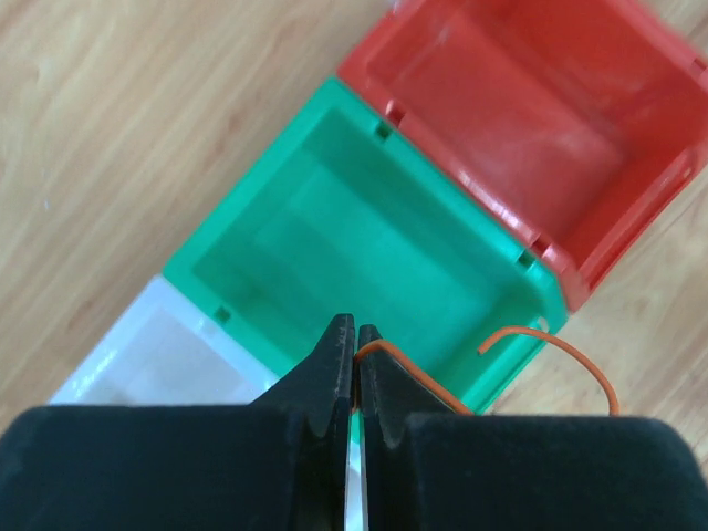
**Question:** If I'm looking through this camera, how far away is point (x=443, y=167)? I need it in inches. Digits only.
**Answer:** 8.6

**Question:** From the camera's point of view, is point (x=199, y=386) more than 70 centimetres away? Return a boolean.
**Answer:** False

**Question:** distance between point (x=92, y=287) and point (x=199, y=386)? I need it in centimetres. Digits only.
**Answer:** 9.1

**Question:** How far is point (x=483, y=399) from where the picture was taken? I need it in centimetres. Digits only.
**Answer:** 26.3

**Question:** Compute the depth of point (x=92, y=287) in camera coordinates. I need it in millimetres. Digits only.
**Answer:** 297

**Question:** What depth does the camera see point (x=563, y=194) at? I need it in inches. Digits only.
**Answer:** 11.7

